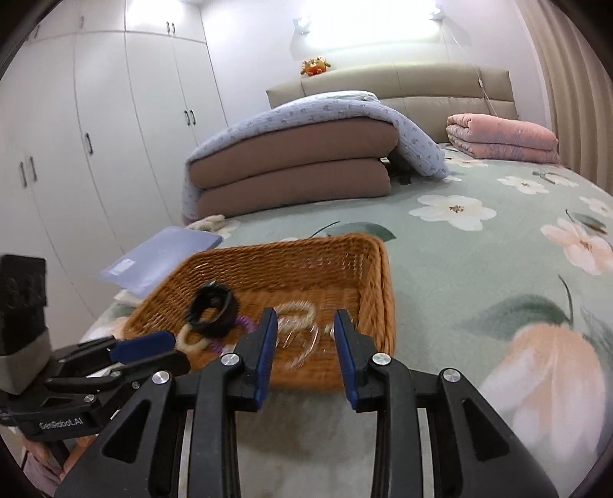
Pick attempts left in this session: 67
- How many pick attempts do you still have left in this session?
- I have 67 pick attempts left in this session.
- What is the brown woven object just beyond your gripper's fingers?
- It is a wicker-style basket holding some small ring-shaped items.
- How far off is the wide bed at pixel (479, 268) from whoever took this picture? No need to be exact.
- 25cm.
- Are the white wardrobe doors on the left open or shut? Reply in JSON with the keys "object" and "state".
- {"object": "white wardrobe doors", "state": "shut"}
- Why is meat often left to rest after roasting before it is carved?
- Resting helps the meat hold on to its juices, so less runs out when it is carved.
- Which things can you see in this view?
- I can see a basket with ring-shaped items, a bed with a floral sheet, folded bedding, a padded headboard, a small orange plush toy, white wardrobes, a curtain and a translucent bluish plastic item.
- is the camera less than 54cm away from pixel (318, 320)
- Yep.
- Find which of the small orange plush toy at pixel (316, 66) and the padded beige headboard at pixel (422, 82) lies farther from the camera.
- The small orange plush toy.
